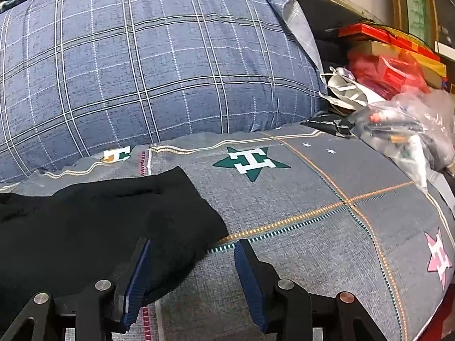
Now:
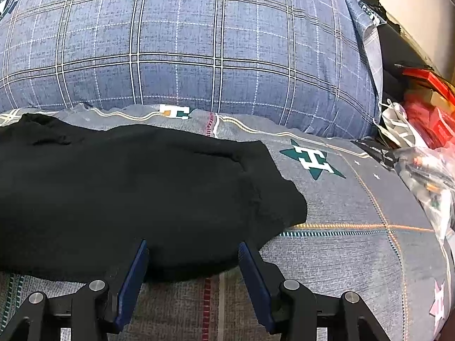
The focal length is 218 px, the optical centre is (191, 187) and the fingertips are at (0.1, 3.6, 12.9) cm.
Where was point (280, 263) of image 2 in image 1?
[215, 279]
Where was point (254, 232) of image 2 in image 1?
[179, 257]
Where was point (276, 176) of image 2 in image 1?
[193, 199]
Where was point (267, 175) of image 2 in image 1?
[184, 200]
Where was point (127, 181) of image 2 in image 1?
[70, 238]
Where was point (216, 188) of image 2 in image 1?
[137, 227]
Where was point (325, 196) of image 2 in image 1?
[264, 196]
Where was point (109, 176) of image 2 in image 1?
[55, 238]
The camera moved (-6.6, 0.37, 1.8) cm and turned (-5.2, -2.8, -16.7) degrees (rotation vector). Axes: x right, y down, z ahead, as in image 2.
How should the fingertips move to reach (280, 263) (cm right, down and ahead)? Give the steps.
Same point in image 1: (215, 279)
Lens distortion: too large to triangulate
Depth by eye ≈ 16.0 cm
Right of the camera ≈ 7.3 cm
Down from the camera ≈ 6.2 cm
Offset = (right, down, depth) − fingertips = (7.3, 6.2, 16.0) − (0.1, 3.6, 12.9) = (7.2, 2.6, 3.1) cm
If I closed now, would that point be between the fingertips? no
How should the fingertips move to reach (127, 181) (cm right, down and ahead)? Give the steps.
Same point in image 1: (70, 238)
Lens distortion: too large to triangulate
Depth by eye ≈ 17.4 cm
Right of the camera ≈ -5.3 cm
Down from the camera ≈ -0.5 cm
Offset = (right, down, depth) − fingertips = (-5.3, -0.5, 17.4) − (0.1, 3.6, 12.9) = (-5.4, -4.1, 4.5) cm
If I closed now, would that point be between the fingertips? no
